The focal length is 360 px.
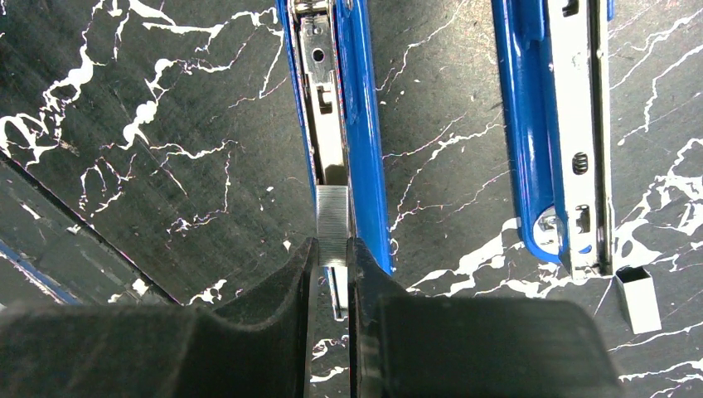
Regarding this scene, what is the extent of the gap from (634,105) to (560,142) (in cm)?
4.7

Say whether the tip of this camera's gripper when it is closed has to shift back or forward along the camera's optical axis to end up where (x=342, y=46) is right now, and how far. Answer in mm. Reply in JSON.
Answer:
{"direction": "back", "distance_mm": 23}

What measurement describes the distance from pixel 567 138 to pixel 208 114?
153mm

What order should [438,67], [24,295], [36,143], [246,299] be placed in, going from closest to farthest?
[246,299] < [438,67] < [36,143] < [24,295]

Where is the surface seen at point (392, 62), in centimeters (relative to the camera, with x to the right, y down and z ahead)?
(1.7, -5.8, 14.9)

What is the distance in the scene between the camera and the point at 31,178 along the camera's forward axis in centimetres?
21.0

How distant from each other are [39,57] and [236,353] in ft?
0.666

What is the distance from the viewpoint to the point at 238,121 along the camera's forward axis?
6.73 inches

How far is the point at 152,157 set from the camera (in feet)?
0.616

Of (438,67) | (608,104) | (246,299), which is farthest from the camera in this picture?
(438,67)

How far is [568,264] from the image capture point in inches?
5.72

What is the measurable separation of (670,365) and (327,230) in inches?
8.45

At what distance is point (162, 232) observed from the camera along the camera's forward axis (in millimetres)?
211

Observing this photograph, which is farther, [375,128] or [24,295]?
[24,295]

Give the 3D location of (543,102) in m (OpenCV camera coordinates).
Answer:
(0.071, -0.037, 0.132)

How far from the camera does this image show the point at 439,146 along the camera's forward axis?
16.2 cm

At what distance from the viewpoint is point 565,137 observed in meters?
0.124

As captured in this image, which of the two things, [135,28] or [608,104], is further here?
[135,28]

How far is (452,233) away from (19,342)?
171 millimetres

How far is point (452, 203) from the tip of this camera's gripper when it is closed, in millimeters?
64

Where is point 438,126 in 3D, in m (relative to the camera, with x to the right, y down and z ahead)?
(0.038, -0.033, 0.158)

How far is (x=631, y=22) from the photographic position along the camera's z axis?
130 mm

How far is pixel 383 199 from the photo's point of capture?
17.3 cm

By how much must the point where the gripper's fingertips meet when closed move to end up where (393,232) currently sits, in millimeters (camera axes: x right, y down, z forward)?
(29, -2, 38)

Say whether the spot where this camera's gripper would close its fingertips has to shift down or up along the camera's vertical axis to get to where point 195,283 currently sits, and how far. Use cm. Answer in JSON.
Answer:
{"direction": "down", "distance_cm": 3.4}

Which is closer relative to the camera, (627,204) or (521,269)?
(627,204)
